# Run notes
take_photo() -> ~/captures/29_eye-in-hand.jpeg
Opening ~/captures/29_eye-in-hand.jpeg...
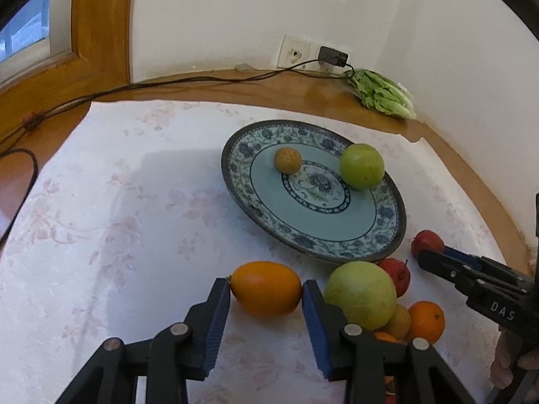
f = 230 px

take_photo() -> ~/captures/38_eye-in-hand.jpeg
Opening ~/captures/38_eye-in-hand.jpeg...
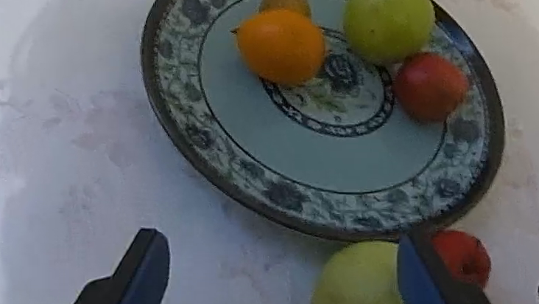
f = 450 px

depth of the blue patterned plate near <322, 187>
I'd say 17.6 centimeters.
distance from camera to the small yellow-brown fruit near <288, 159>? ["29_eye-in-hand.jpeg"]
18.9 centimeters.
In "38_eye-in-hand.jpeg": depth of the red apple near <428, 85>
About 19.3 centimeters from the camera.
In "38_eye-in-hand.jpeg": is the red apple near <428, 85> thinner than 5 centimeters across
yep
